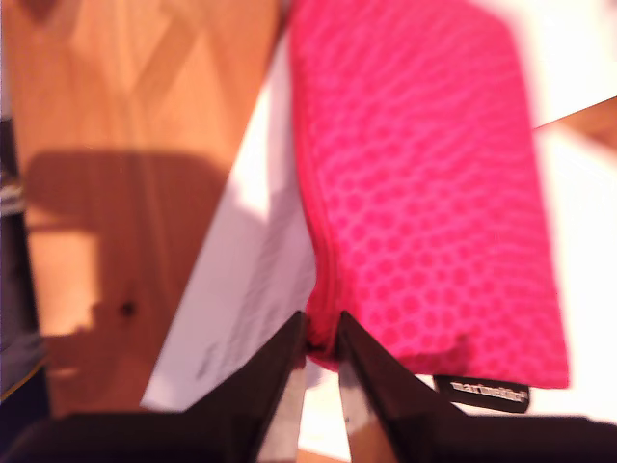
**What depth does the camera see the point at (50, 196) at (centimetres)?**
Close to 19.0 cm.

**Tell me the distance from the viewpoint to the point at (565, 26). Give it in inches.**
It's about 10.9 in away.

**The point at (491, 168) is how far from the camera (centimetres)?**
I'd estimate 21.3 cm.

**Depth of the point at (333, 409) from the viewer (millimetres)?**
Close to 213 mm.

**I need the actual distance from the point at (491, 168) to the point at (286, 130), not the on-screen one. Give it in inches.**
Around 4.0 in.

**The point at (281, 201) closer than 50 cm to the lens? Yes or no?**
Yes.

